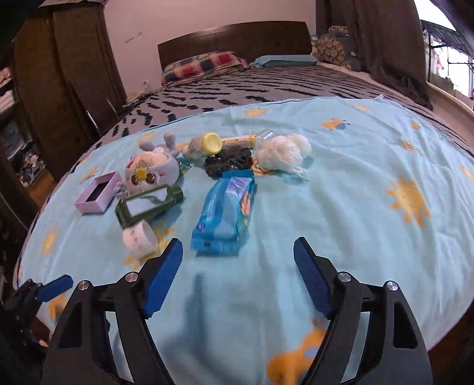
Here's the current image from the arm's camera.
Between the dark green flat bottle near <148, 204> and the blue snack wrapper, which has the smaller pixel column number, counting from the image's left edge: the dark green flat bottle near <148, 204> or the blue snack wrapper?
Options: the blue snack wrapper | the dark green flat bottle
the dark green flat bottle
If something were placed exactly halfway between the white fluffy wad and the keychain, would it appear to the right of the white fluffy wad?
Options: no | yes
no
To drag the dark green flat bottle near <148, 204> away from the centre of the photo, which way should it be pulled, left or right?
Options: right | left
left
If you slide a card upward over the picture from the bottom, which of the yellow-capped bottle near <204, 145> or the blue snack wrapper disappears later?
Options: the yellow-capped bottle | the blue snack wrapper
the yellow-capped bottle
